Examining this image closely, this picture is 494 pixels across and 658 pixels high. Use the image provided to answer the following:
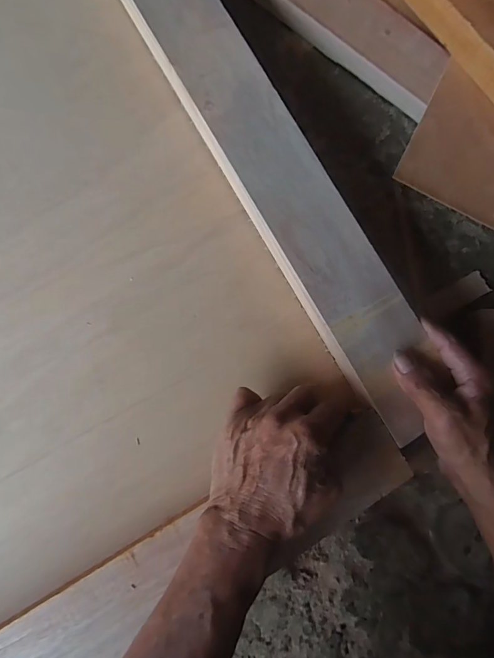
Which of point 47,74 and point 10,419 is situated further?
point 47,74

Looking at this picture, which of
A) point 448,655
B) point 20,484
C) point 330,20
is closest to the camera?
point 20,484

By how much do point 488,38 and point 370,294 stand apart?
0.320 meters

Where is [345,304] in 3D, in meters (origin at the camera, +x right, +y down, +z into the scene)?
(0.091, -0.022, 0.356)

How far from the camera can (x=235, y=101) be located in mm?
381

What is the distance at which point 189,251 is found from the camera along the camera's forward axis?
15.69 inches

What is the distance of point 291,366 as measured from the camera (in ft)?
1.247

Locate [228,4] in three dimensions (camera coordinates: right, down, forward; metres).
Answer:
(-0.020, -0.375, 0.468)

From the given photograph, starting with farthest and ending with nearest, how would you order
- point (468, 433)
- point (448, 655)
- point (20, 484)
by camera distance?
point (448, 655) > point (20, 484) > point (468, 433)

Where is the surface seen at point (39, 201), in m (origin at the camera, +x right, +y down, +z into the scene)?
(-0.197, -0.121, 0.396)

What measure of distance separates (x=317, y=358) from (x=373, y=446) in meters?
0.094

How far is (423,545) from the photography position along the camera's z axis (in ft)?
1.353

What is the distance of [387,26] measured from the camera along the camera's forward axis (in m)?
0.462

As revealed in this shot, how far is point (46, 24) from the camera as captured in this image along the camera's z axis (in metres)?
0.423

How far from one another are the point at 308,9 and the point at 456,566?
0.652 metres

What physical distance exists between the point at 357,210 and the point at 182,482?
346mm

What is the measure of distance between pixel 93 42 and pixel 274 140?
22.0 centimetres

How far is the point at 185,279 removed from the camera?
15.52 inches

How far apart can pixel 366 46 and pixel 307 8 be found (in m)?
0.082

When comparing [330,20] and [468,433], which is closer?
[468,433]

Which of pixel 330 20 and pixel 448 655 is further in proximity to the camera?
pixel 330 20

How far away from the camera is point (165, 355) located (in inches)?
15.15

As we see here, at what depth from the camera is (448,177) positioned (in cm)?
43.7
